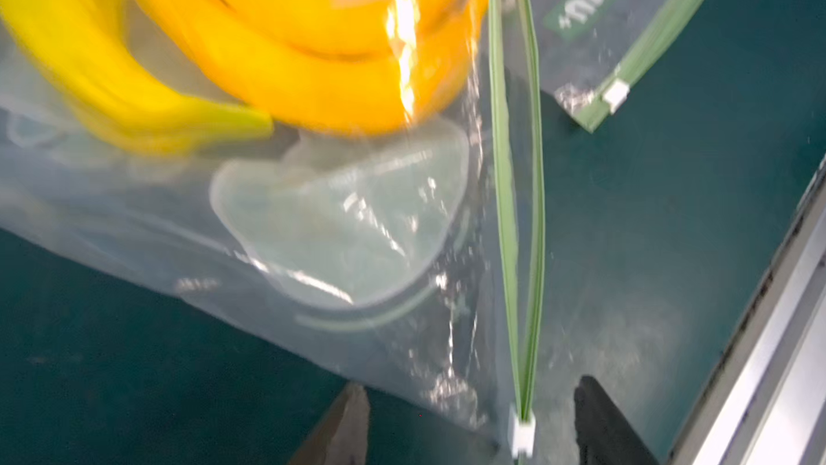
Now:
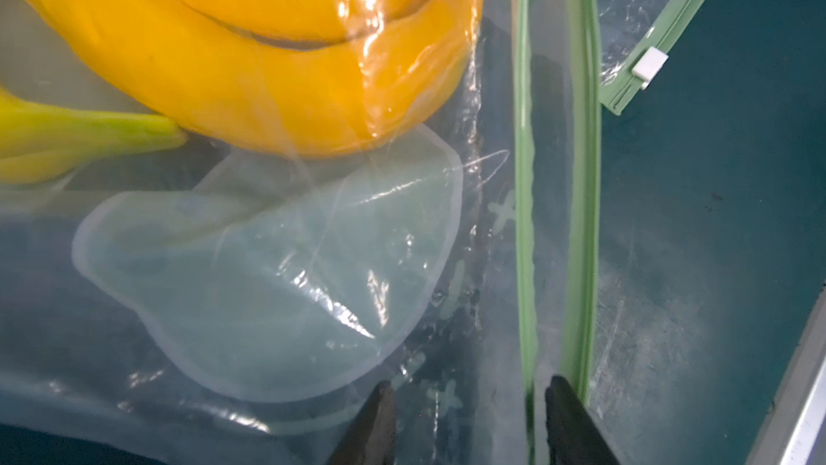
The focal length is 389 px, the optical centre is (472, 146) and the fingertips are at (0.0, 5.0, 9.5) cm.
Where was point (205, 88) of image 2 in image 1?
[295, 89]
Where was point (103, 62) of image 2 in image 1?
[224, 76]
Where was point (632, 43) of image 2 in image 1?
[602, 77]
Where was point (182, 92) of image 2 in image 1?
[280, 92]
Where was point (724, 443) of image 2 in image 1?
[673, 392]
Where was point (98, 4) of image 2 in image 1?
[223, 38]
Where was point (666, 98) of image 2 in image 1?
[633, 123]
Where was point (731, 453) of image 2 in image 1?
[679, 400]
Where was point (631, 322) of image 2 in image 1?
[598, 293]
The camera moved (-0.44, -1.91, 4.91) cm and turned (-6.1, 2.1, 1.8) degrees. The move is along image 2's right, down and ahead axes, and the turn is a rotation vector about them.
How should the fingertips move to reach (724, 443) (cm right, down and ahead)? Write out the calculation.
Same point in image 1: (673, 392)
Lens distortion: small
Without the rotation = (673, 392) rotated by (6.1, -2.1, -1.8) degrees = (651, 328)
Shift in y = 328 - 443 = -115 px
Pixels from centre = 328 - 146 = 182 px
Depth = (focal length * move down - pixels from centre * move ahead) / shift = (389 * (-1.91) - 182 * 4.91) / (-115) = (-742.99 - 893.62) / (-115) = -1636.61 / (-115) = 14.2 cm
Right of the camera: about 9.2 cm
Down from the camera: about 10.1 cm
Offset = (right, down, depth) - fingertips = (9.2, 10.1, 14.2) - (0.0, 5.0, 9.5) = (9.2, 5.1, 4.7) cm
If I closed now, would that point be between the fingertips? no
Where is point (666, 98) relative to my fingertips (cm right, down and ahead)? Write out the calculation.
Same point in image 1: (633, 123)
Lens distortion: small
Without the rotation = (633, 123) rotated by (6.1, -2.1, -1.8) degrees = (617, 77)
Shift in x = 617 - 666 = -49 px
Pixels from centre = 617 - 472 = 145 px
Depth = (focal length * move right - pixels from centre * move ahead) / shift = (389 * (-0.44) - 145 * 4.91) / (-49) = (-171.16 - 711.95) / (-49) = -883.11 / (-49) = 18.0 cm
Right of the camera = (x - centre x) * depth / focal length = (666 - 472) * 18.0 / 389 = 9.0 cm
Down from the camera = (y - centre y) * depth / focal length = (98 - 146) * 18.0 / 389 = -2.2 cm
Offset = (right, down, depth) - fingertips = (9.0, -2.2, 18.0) - (0.0, 5.0, 9.5) = (9.0, -7.2, 8.5) cm
If I closed now, would that point be between the fingertips? no
